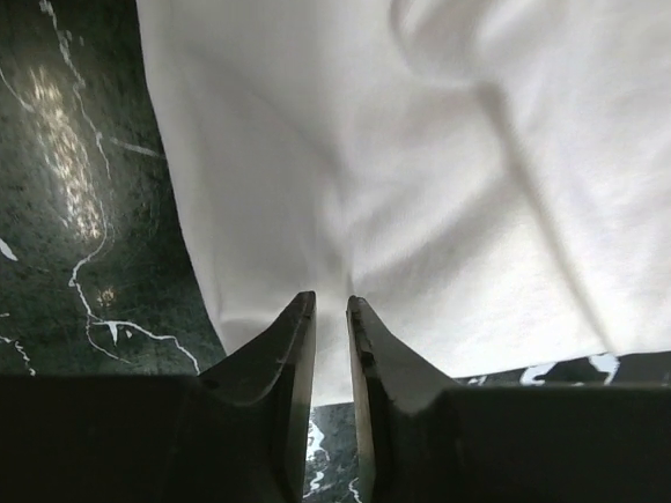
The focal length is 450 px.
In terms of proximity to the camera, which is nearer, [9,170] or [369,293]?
[9,170]

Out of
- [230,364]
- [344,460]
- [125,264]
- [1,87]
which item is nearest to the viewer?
[230,364]

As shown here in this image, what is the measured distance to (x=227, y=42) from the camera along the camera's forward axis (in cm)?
11.1

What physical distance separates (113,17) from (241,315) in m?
0.093

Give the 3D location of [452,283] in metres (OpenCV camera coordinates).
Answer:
(0.040, 0.011, 0.152)

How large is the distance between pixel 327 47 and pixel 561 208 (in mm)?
89

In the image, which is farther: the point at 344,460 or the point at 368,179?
the point at 344,460

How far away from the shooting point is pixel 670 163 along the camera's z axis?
0.472ft

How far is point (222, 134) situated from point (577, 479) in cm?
11.6

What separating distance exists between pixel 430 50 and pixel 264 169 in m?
0.055

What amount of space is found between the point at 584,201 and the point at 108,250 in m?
0.151

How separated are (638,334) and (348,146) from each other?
5.32 inches

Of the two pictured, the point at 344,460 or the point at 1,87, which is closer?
the point at 1,87

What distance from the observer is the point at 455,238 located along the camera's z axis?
0.145 m

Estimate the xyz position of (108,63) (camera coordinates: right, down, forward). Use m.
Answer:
(-0.059, -0.049, 0.115)

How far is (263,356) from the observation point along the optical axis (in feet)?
0.297

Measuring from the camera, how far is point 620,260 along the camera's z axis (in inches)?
6.04

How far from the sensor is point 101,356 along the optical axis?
0.511ft

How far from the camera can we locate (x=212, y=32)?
0.363ft

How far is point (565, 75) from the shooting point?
0.126 metres

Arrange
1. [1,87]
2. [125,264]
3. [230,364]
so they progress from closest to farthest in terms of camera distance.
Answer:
[230,364]
[1,87]
[125,264]

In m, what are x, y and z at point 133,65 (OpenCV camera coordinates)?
(-0.053, -0.049, 0.117)

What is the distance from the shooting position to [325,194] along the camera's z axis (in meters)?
0.132
